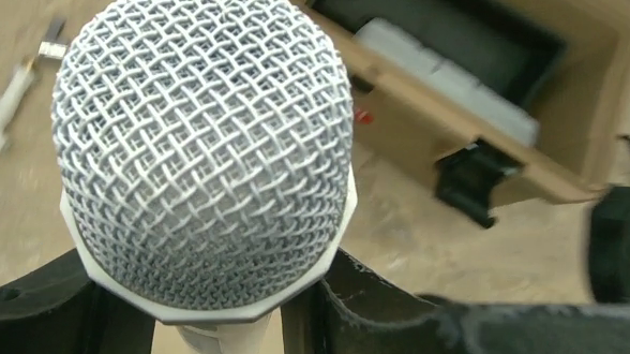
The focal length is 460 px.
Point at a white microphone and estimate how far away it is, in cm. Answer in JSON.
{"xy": [204, 146], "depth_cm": 6.9}
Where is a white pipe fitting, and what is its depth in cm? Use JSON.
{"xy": [1, 111], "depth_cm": 49.2}
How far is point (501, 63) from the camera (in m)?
0.554
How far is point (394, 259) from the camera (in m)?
0.520
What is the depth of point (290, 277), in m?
0.083
